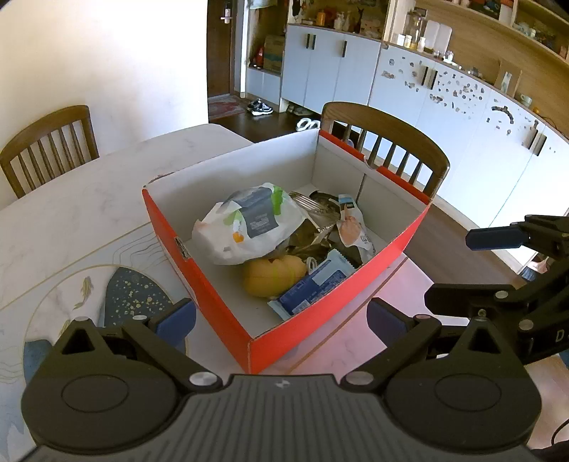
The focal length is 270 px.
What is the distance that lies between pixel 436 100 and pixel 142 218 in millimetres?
1806

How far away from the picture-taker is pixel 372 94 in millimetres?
1723

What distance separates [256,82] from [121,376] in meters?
3.142

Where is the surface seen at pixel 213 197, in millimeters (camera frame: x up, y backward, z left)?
(51, -343, 90)

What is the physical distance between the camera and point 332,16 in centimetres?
179.1

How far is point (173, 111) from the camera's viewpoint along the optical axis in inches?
45.19

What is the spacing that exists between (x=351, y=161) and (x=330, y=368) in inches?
11.07

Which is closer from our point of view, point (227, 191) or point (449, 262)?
point (227, 191)

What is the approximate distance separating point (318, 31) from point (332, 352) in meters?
2.383

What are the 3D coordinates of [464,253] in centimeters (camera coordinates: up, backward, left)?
(-11.2, -144.3, -120.3)

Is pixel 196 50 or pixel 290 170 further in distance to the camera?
pixel 196 50

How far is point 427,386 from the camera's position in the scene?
0.050 meters

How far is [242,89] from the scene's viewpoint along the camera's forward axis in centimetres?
281.5

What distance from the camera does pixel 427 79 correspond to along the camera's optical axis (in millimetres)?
1333

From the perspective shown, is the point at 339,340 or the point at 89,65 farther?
the point at 89,65

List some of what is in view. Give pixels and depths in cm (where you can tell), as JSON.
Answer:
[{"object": "pale marble-patterned bench", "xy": [89, 199], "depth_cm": 40.2}, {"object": "blue-and-white wrapped packet", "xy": [313, 288], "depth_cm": 28.2}, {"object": "red cardboard box", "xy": [228, 309]}]

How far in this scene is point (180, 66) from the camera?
3.296 feet

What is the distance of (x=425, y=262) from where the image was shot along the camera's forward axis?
1.374 meters
